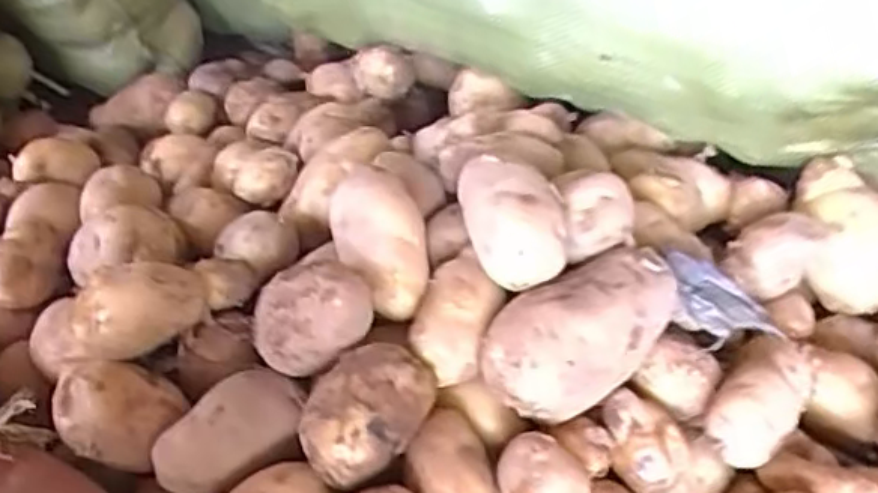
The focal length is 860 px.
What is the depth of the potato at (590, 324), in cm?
51.5
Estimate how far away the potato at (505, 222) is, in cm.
52.0
